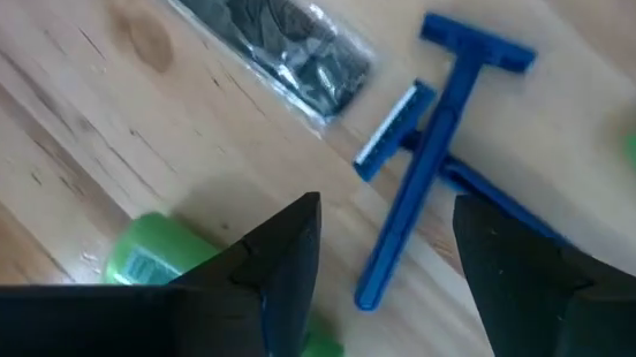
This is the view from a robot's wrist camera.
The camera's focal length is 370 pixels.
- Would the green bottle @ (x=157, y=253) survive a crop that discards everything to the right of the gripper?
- Yes.
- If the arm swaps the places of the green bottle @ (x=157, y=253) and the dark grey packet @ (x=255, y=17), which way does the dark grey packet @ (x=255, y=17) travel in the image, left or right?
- Left.
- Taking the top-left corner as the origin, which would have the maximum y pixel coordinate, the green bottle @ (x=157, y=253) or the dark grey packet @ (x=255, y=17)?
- The green bottle.
